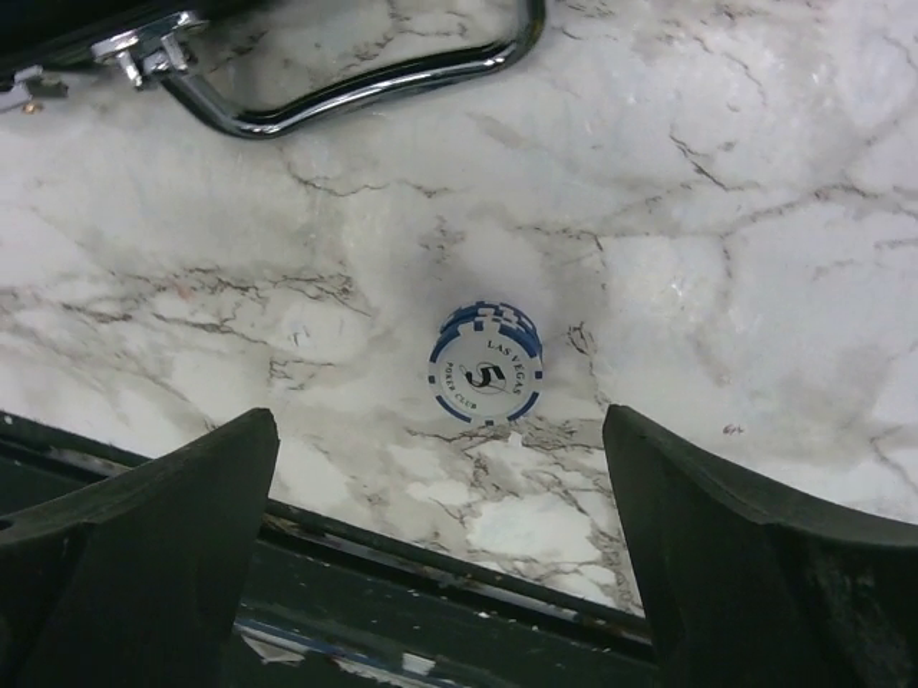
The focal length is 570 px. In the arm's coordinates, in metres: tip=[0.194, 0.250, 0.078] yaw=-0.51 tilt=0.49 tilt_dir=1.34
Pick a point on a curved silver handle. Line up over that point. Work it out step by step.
Curved silver handle: pixel (422, 75)
Going straight down, the gripper lands at: (465, 349)
Offset right in the image ~ -0.012 m
Offset up in the image ~ 0.086 m
Image right, in the arm's axes = (cos(yaw), sin(yaw)) = (cos(-0.51), sin(-0.51)) = (0.873, -0.488)
Image up, in the arm's axes = (-sin(yaw), cos(yaw)) = (0.488, 0.873)
Move = offset right * image right + offset up * image up = -0.012 * (0.873, -0.488) + 0.086 * (0.488, 0.873) = (0.031, 0.081) m
Goal = tip + move = (0.194, 0.250) + (0.031, 0.081) = (0.225, 0.331) m
Distance to move = sqrt(0.031**2 + 0.081**2) = 0.087 m
Already lined up (within 0.02 m)? 0.087 >= 0.02, so no
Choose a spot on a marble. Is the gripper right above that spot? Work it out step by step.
Marble: pixel (683, 185)
Going straight down, the gripper lands at: (465, 349)
Offset right in the image ~ 0.069 m
Offset up in the image ~ 0.053 m
Image right, in the arm's axes = (cos(yaw), sin(yaw)) = (cos(-0.51), sin(-0.51)) = (0.873, -0.488)
Image up, in the arm's axes = (-sin(yaw), cos(yaw)) = (0.488, 0.873)
Move = offset right * image right + offset up * image up = 0.069 * (0.873, -0.488) + 0.053 * (0.488, 0.873) = (0.086, 0.013) m
Goal = tip + move = (0.194, 0.250) + (0.086, 0.013) = (0.280, 0.263) m
Distance to move = sqrt(0.086**2 + 0.013**2) = 0.087 m
Lined up (within 0.02 m)? 0.087 >= 0.02, so no
